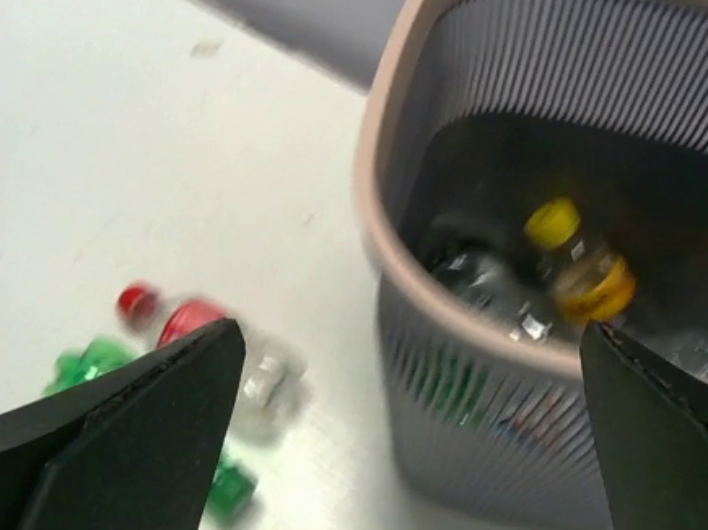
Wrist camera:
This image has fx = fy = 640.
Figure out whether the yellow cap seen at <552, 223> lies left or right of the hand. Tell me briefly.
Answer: Right, that's it.
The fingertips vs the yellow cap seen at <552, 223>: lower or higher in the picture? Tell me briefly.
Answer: The fingertips are lower in the picture.
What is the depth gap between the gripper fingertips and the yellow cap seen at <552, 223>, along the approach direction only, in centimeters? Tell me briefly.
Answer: Around 23.2 cm forward.
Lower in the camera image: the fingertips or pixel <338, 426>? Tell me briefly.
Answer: In the camera image, pixel <338, 426> appears lower than the fingertips.
